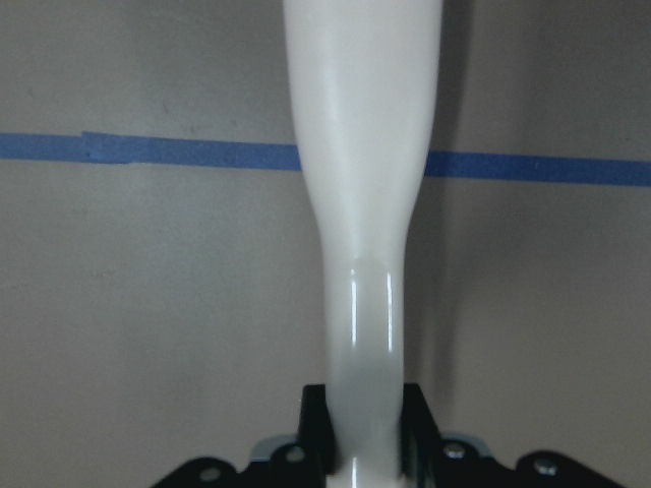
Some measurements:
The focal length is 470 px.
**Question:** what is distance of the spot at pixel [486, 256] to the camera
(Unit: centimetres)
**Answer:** Approx. 19.3 centimetres

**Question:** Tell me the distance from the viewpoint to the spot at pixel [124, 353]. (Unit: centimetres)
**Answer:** Approx. 20.7 centimetres

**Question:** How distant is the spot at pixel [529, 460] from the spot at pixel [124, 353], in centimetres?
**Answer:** Approx. 16.9 centimetres

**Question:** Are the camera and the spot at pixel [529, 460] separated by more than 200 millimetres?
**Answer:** Nope

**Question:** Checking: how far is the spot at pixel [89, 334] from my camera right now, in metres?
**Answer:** Approx. 0.204 metres

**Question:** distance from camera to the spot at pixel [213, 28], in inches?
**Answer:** Approx. 6.4 inches

